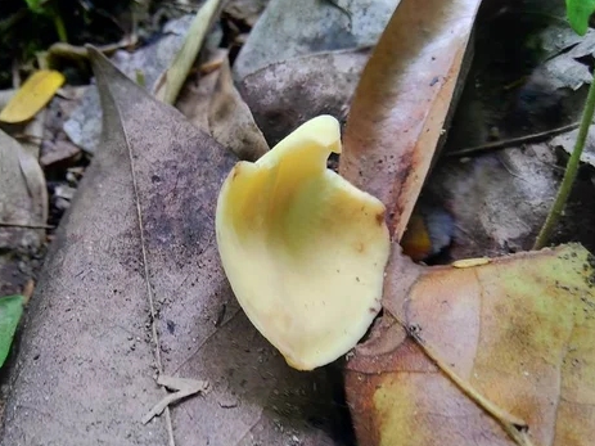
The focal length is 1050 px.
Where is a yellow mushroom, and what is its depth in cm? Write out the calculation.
Position in the image: (303, 247)
Edge pixels: (285, 139), (321, 365)
Size in the image = sqrt((321 - 285)**2 + (365 - 139)**2) = 229 px
True size ~ 5.4 cm
Depth = focal length * true size / size in the image = 1050 * 5.4 / 229 = 24.8 cm
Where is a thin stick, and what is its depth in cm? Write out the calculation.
Position in the image: (512, 142)
Edge pixels: (444, 156), (578, 124)
Size in the image = sqrt((578 - 444)**2 + (156 - 124)**2) = 138 px
True size ~ 3.6 cm
Depth = focal length * true size / size in the image = 1050 * 3.6 / 138 = 27.4 cm
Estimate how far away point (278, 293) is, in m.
0.247
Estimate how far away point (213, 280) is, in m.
0.255
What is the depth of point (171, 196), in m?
0.268
